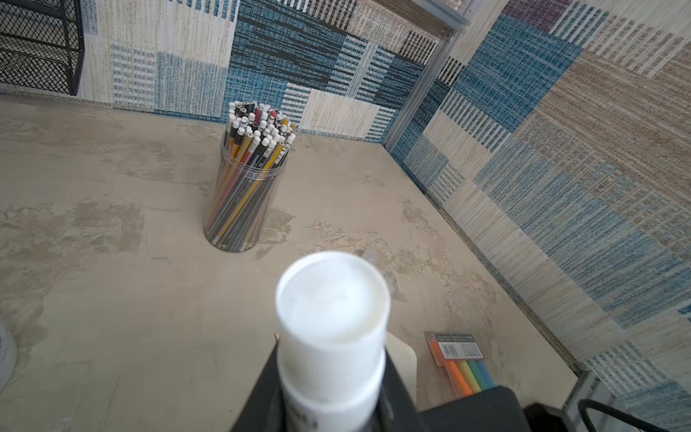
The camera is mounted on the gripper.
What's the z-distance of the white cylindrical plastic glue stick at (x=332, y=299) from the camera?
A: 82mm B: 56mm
B

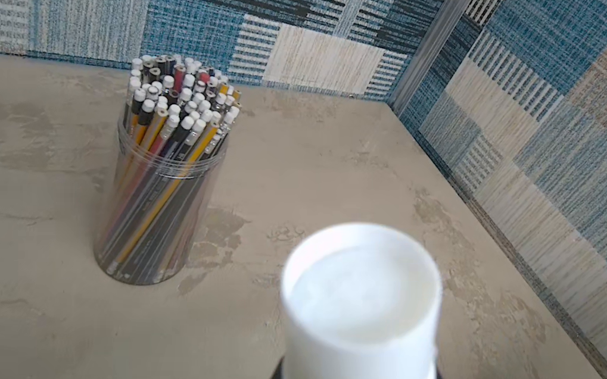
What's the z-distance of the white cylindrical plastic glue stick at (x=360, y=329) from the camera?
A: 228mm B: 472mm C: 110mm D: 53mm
D

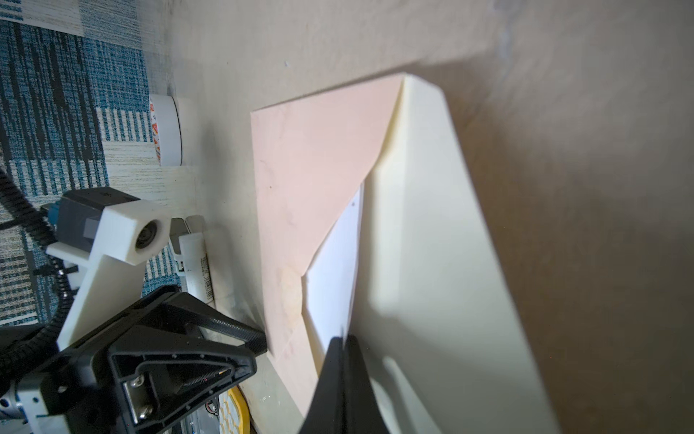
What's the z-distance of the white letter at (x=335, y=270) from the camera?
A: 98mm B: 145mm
A

